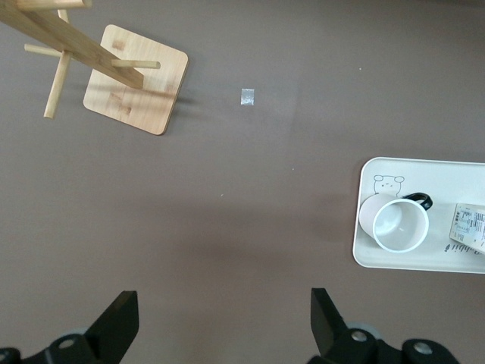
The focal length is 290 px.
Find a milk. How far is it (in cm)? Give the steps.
Pixel: (470, 226)
Edges: (467, 204), (467, 246)
Apparent size = 246 − 204 = 42 px
Actual size ≈ 7.7 cm
Distance = focal length × actual size ÷ apparent size = 290 × 7.7 ÷ 42 = 53.2 cm
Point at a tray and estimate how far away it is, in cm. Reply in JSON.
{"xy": [380, 258], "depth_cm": 58.9}
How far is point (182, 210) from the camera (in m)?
0.58
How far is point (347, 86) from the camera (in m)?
0.55
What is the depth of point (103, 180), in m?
0.58
